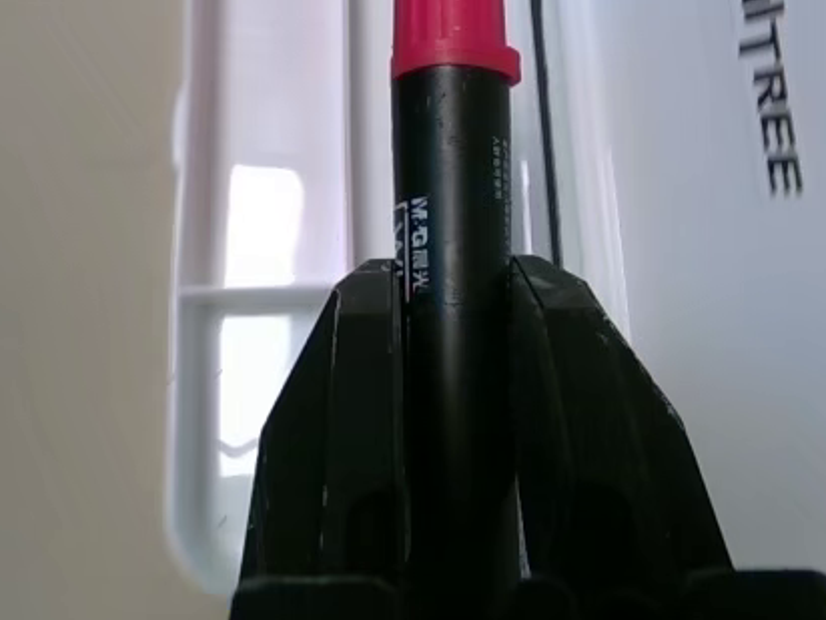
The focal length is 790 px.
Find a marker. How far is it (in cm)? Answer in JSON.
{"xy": [454, 61], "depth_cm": 12.1}
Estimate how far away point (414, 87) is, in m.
0.123
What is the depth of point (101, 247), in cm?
17.8
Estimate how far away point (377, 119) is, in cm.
18.4
